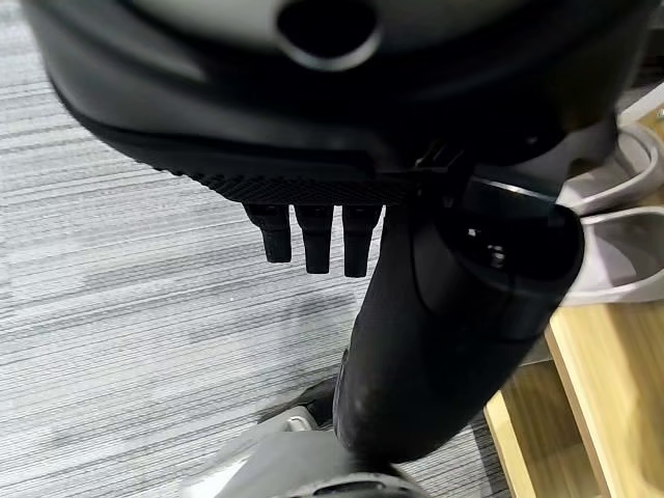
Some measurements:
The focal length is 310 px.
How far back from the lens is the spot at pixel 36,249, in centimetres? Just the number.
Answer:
54.2
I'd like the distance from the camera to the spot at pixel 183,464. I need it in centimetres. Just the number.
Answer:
50.4
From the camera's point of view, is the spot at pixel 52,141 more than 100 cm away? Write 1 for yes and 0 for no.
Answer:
0
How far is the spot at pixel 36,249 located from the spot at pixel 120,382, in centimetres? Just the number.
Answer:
27.5
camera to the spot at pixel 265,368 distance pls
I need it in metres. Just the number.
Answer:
0.535
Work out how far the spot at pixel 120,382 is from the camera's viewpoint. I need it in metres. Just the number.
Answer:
0.509
